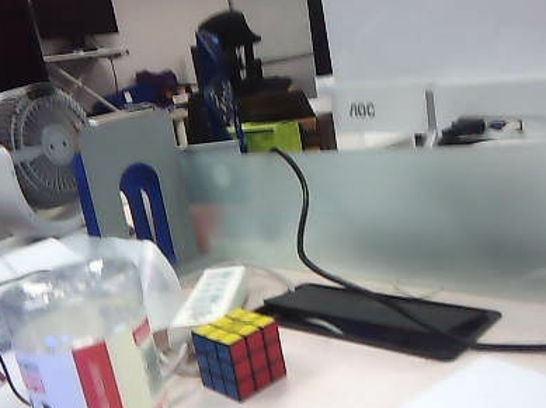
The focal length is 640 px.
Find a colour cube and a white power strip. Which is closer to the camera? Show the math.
Colour cube: pixel (239, 347), depth ≈ 55.4 cm
White power strip: pixel (221, 290), depth ≈ 73.0 cm
Depths: 55.4 < 73.0
Answer: colour cube
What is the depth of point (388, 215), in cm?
74.6
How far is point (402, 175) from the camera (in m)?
0.714
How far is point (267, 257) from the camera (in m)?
0.907
